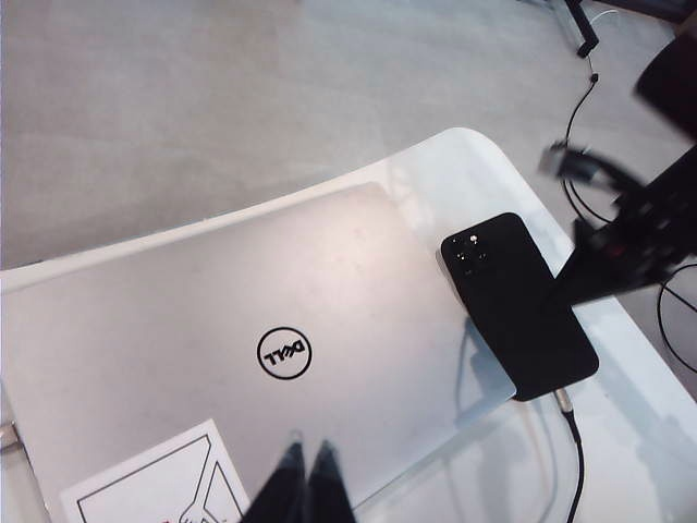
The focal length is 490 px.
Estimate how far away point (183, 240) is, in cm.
37.6
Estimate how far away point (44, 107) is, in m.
1.199
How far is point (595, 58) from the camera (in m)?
2.250
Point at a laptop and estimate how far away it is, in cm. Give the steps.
Pixel: (306, 316)
Edges: (26, 445), (464, 311)
Size in pixels = √((464 − 26)² + (445 − 311)²) = 458 px
True size ≈ 32.5 cm
Depth = focal length × true size ÷ size in pixels = 490 × 32.5 ÷ 458 = 34.8 cm
